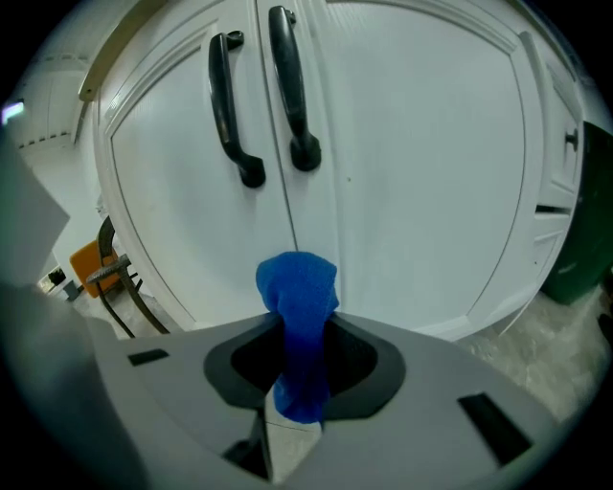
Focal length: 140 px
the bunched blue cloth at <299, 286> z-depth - 0.09 meters.
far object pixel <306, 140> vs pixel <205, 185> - Pixel <205, 185>.
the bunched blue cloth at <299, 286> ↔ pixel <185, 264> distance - 0.16 meters.
